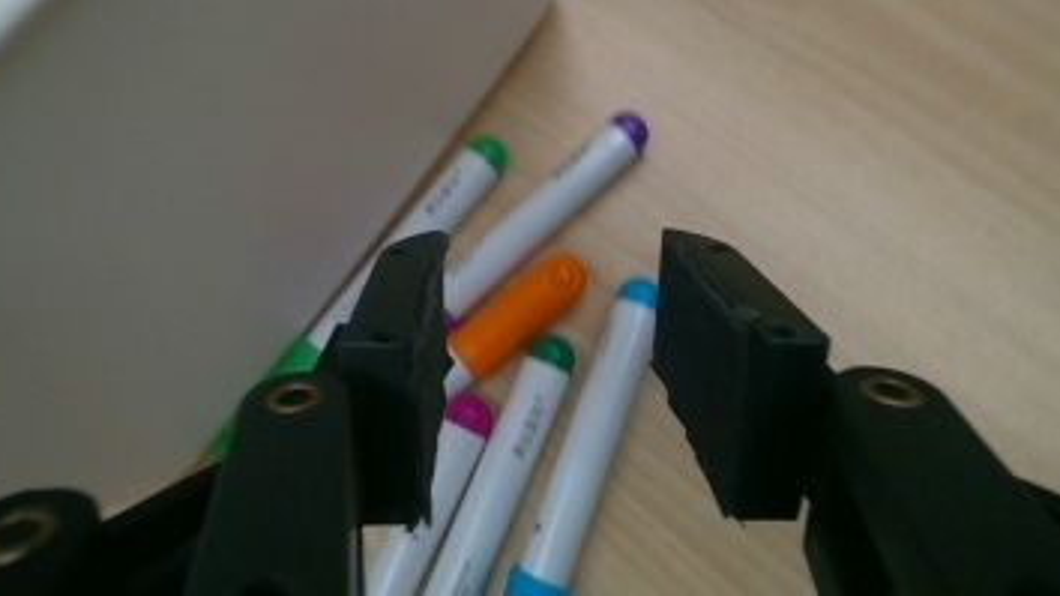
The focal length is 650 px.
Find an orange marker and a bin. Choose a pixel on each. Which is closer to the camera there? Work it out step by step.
Orange marker: pixel (516, 315), depth ≈ 19.2 cm
Bin: pixel (163, 133), depth ≈ 11.1 cm
Comparison: 11.1 < 19.2
Closer to the camera: bin
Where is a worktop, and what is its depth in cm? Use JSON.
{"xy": [911, 70], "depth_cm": 21.8}
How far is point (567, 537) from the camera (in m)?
0.17
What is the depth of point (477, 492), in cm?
17.9
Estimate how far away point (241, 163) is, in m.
0.13
